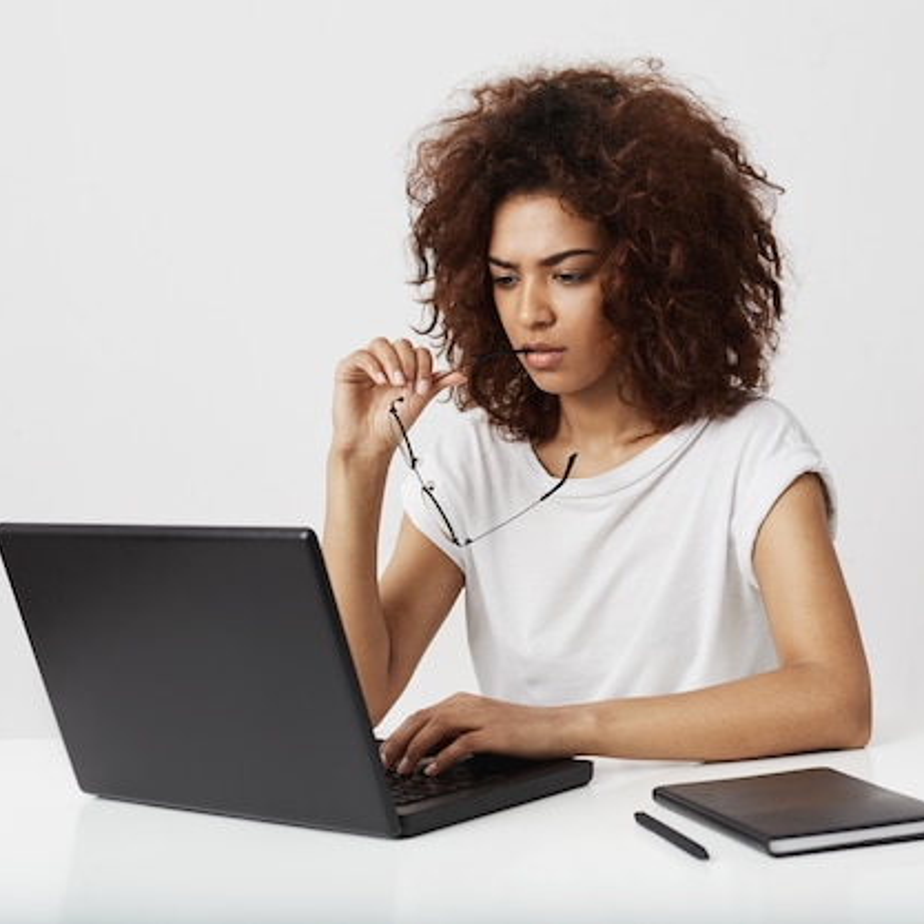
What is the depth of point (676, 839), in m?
1.27
